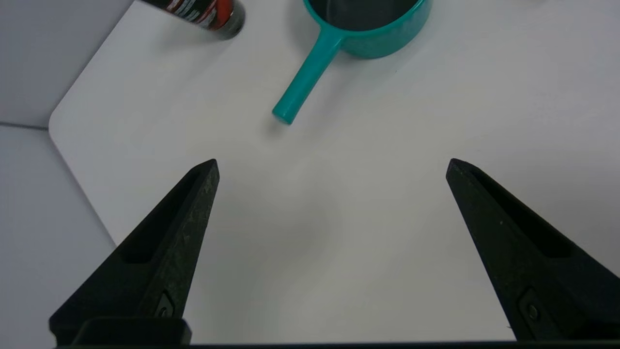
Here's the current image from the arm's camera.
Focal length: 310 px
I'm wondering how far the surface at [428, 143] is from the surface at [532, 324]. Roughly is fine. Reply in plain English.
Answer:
Around 231 millimetres.
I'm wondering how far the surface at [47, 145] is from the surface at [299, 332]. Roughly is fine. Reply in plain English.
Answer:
Around 452 millimetres.
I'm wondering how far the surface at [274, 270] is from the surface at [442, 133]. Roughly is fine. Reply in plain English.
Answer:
Around 224 millimetres.
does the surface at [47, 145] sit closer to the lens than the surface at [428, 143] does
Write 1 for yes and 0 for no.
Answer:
0
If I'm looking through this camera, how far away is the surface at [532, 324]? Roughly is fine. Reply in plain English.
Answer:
Estimated at 77 millimetres.
